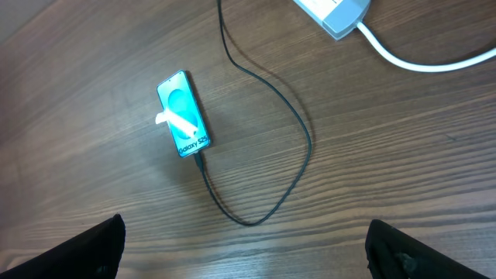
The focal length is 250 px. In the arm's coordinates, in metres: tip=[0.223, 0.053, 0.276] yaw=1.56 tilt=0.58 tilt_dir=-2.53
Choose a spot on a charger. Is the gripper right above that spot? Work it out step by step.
Charger: pixel (338, 15)
Where the gripper would land: (317, 170)
Error right in the image ≈ 0.030 m
Error up in the image ≈ 0.210 m
Image right, in the arm's axes = (cos(yaw), sin(yaw)) = (cos(1.56), sin(1.56)) = (0.011, 1.000)
Image up, in the arm's axes = (-sin(yaw), cos(yaw)) = (-1.000, 0.011)
Move = error right * image right + error up * image up = 0.030 * (0.011, 1.000) + 0.210 * (-1.000, 0.011) = (-0.210, 0.032) m
Target = tip + move = (0.223, 0.053) + (-0.210, 0.032) = (0.013, 0.085) m
Distance to move = sqrt((-0.210)^2 + 0.032^2) = 0.212 m
Lined up (within 0.02 m)? 0.212 >= 0.02, so no
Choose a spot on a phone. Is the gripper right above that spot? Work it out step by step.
Phone: pixel (174, 90)
Where the gripper would land: (317, 170)
Error right in the image ≈ -0.247 m
Error up in the image ≈ 0.133 m
Image right, in the arm's axes = (cos(yaw), sin(yaw)) = (cos(1.56), sin(1.56)) = (0.011, 1.000)
Image up, in the arm's axes = (-sin(yaw), cos(yaw)) = (-1.000, 0.011)
Move = error right * image right + error up * image up = -0.247 * (0.011, 1.000) + 0.133 * (-1.000, 0.011) = (-0.136, -0.246) m
Target = tip + move = (0.223, 0.053) + (-0.136, -0.246) = (0.087, -0.193) m
Distance to move = sqrt((-0.136)^2 + (-0.246)^2) = 0.281 m
Lined up (within 0.02 m)? 0.281 >= 0.02, so no
